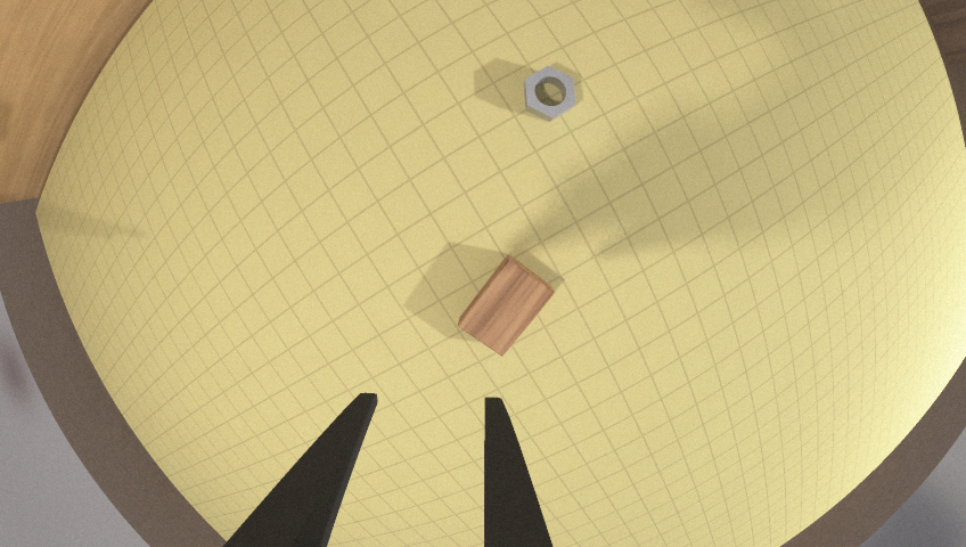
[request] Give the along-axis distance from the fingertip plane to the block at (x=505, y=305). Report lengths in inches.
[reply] 4.5 in
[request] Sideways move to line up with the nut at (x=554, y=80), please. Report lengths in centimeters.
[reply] right: 6.8 cm
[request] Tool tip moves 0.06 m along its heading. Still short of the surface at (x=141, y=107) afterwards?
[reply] yes
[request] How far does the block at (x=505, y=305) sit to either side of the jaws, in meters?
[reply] right: 0.036 m
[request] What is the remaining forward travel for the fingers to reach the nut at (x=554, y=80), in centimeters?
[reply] 12.7 cm
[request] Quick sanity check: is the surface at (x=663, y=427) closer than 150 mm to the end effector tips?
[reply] no
